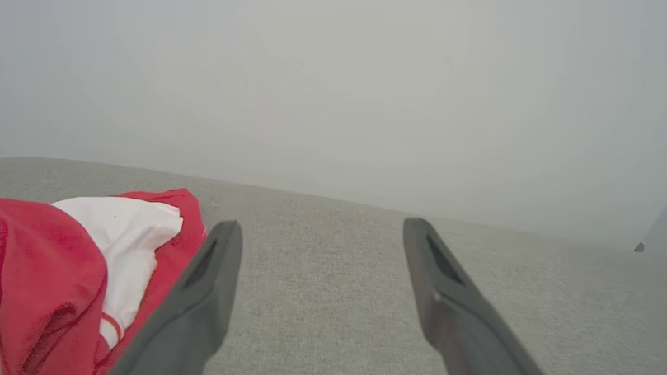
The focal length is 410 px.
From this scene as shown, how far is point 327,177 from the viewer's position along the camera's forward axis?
0.59 metres

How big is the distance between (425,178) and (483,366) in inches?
21.58

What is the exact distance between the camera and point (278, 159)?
56.5 centimetres

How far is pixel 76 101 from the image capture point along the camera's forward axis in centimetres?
50.9

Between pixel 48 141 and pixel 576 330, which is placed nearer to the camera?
pixel 576 330

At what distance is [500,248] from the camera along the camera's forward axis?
41.9 centimetres

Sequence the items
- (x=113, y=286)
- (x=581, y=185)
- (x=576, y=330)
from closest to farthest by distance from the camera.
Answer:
(x=113, y=286)
(x=576, y=330)
(x=581, y=185)

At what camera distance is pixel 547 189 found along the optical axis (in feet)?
2.08

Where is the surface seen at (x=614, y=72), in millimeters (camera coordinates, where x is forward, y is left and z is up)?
(547, -387, 158)

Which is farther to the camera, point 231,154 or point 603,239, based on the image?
point 603,239

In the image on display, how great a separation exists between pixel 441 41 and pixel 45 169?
47.0 cm

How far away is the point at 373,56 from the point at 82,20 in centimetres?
34.8

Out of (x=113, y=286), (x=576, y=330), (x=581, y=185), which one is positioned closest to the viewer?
(x=113, y=286)

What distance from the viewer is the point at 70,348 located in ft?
0.67

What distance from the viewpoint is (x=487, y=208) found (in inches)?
25.28

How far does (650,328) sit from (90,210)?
1.549 feet

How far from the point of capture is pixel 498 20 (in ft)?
1.61

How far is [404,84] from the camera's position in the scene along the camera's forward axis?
0.52 m

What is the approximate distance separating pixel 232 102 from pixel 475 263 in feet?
1.13

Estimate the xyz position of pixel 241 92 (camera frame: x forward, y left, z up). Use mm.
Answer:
(511, 118, 121)

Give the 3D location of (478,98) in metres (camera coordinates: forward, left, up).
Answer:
(0.545, -0.196, 0.120)

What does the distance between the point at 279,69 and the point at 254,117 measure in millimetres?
73

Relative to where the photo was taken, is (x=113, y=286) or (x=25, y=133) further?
(x=25, y=133)
